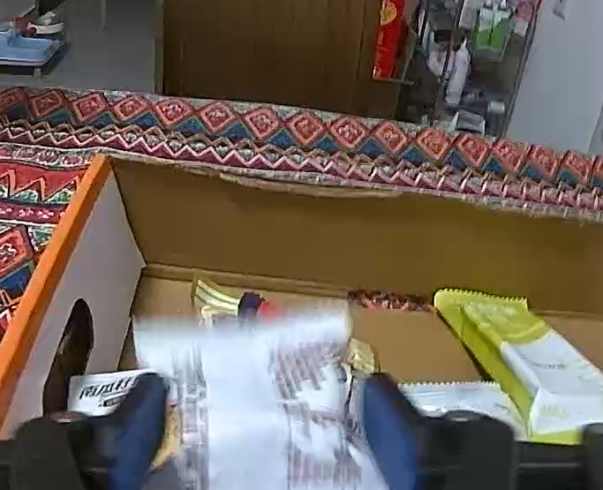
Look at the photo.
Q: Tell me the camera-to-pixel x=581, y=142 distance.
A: The camera is 1.563 m from pixel x=581, y=142.
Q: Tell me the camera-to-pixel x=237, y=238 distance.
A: The camera is 0.336 m from pixel x=237, y=238.
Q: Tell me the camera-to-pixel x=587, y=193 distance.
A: The camera is 0.528 m from pixel x=587, y=193.
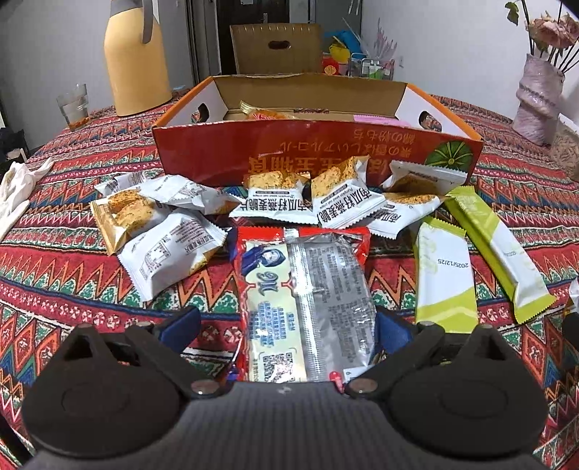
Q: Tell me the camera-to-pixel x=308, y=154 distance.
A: The camera is 0.229 m from pixel x=308, y=154.
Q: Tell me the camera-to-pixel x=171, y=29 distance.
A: The camera is 1.991 m from pixel x=171, y=29.
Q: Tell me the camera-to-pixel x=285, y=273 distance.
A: The camera is 0.146 m from pixel x=285, y=273.
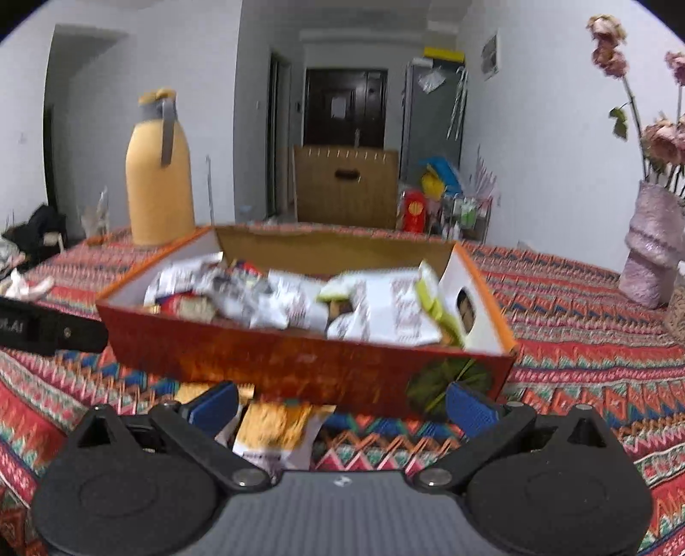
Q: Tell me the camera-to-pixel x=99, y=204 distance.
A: The camera is 0.526 m from pixel x=99, y=204.
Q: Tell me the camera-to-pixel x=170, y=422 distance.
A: The camera is 0.073 m from pixel x=170, y=422.
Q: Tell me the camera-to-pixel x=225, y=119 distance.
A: The camera is 2.248 m from pixel x=225, y=119.
